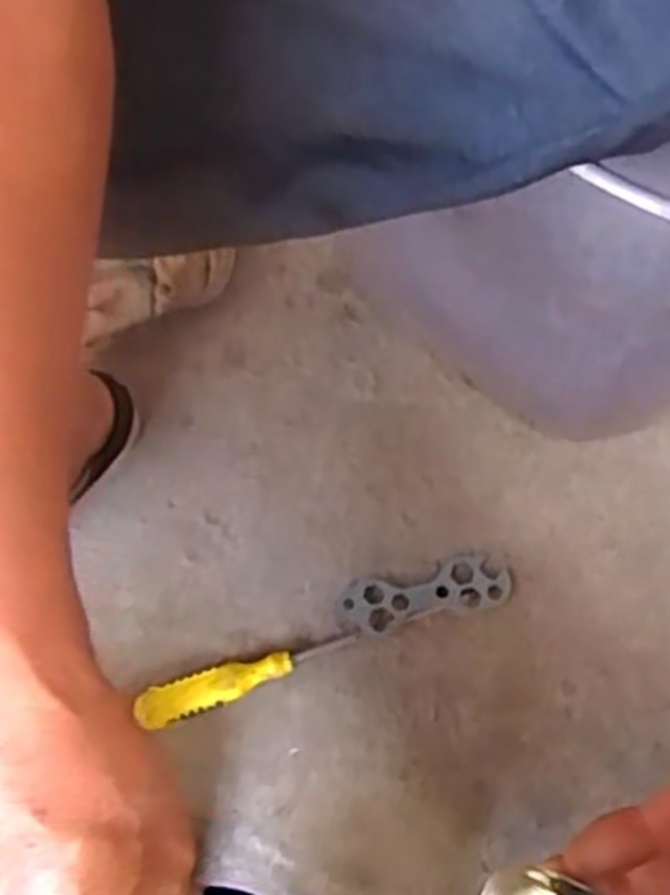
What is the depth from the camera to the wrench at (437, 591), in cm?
69.7
